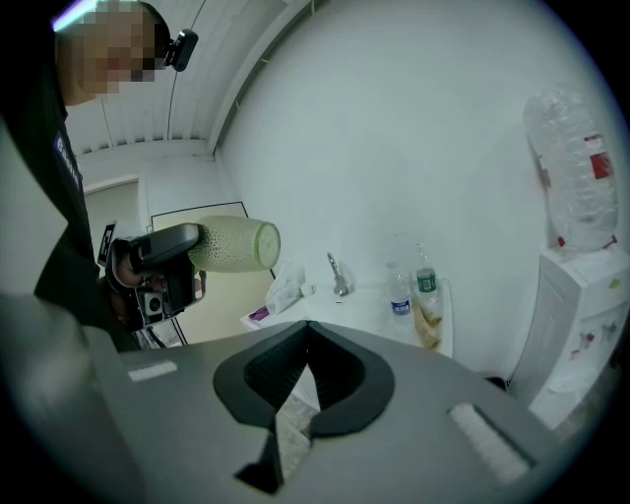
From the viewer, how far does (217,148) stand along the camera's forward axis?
158.5cm

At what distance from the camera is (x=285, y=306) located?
90.2 centimetres

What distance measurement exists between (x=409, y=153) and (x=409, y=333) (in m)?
0.652

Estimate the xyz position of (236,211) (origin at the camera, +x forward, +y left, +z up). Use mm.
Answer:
(1430, 799, 401)

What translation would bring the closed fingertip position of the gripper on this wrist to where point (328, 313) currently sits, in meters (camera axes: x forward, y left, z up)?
(0.669, -0.089, -0.299)

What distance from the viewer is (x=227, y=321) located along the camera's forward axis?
1.074 metres

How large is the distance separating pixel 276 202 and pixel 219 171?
1.259 metres

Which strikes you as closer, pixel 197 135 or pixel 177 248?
pixel 177 248

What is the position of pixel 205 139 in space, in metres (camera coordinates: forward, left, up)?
(1.506, 1.496, 1.529)

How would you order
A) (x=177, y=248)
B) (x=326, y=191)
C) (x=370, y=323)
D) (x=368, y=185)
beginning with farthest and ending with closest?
(x=326, y=191) → (x=368, y=185) → (x=370, y=323) → (x=177, y=248)

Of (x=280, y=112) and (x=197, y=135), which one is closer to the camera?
(x=280, y=112)

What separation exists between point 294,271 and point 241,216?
0.872 meters

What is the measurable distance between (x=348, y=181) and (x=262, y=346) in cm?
75.2

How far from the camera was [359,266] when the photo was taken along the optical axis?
2.517 ft

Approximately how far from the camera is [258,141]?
3.446 ft

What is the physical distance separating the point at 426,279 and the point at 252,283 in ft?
4.260

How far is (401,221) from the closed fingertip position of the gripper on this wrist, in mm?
627

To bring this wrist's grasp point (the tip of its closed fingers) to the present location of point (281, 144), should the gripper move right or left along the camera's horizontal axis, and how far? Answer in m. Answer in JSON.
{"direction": "left", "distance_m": 0.218}

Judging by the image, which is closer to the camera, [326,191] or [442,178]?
[442,178]

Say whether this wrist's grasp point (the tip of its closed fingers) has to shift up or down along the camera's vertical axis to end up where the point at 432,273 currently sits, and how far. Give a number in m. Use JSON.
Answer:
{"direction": "down", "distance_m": 0.028}

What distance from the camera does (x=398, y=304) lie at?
0.380 meters

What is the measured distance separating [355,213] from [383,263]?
27.9 centimetres

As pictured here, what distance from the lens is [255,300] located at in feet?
4.133

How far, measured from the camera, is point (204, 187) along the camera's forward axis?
4.868 ft

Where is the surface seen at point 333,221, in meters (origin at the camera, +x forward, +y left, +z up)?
(0.805, -0.110, 0.151)

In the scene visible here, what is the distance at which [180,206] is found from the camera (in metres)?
1.285

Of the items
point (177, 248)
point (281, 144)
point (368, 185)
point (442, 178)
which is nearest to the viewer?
point (177, 248)
